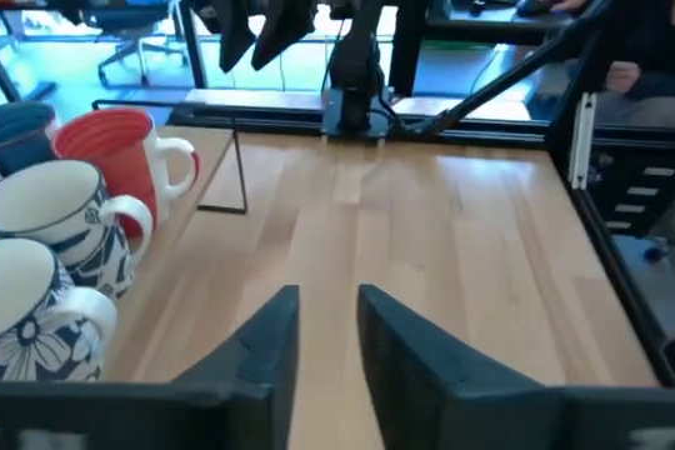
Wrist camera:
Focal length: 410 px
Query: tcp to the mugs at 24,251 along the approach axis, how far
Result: 135 mm
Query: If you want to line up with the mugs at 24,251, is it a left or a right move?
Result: Left
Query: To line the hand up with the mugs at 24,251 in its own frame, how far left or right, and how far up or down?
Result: Left by 176 mm, down by 44 mm
